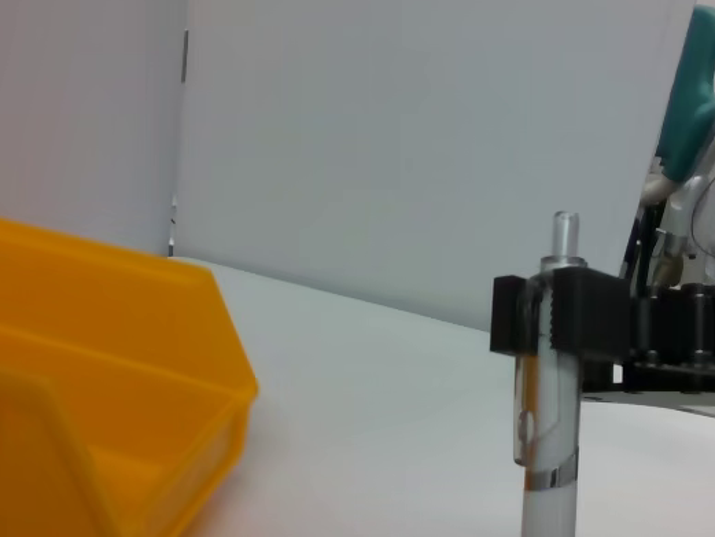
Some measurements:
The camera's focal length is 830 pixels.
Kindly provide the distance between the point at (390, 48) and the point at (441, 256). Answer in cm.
17.9 cm.
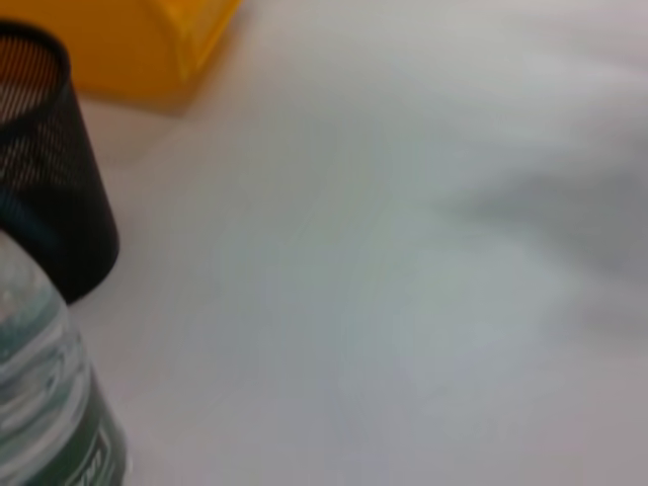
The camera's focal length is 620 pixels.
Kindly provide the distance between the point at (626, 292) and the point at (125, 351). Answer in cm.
23.8 cm.
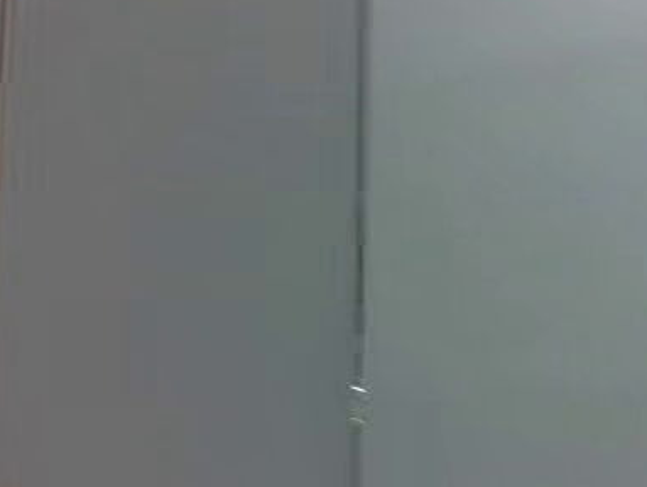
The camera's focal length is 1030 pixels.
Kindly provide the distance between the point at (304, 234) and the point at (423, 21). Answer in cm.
23.3 cm.
